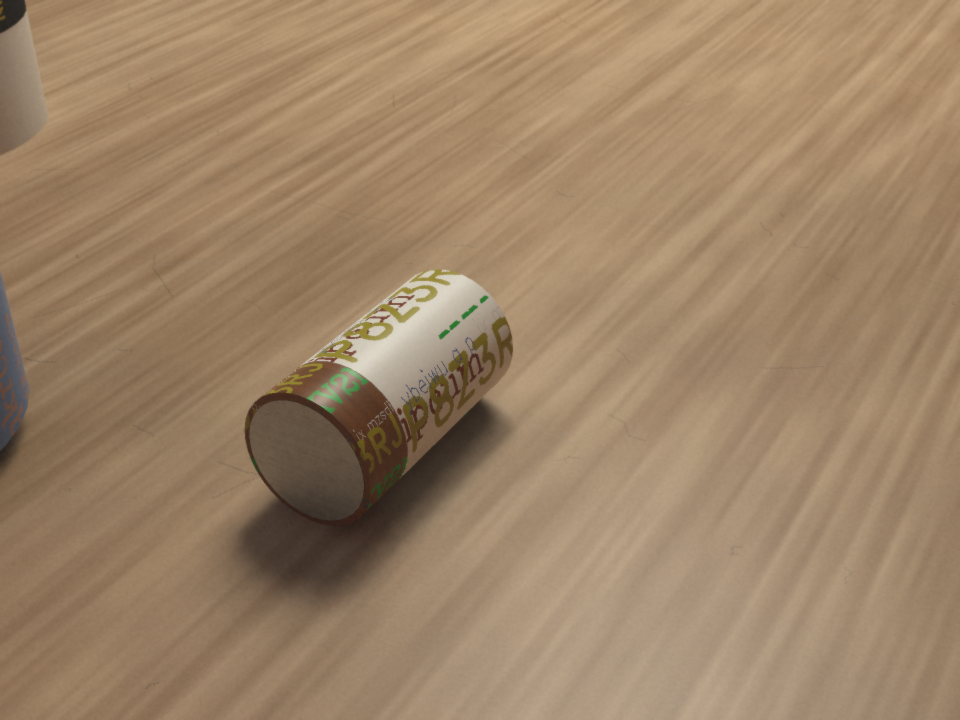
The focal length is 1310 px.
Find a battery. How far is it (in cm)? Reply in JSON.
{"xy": [378, 397], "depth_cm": 27.4}
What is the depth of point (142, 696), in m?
0.243
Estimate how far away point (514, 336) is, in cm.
34.9
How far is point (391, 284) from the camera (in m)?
0.374
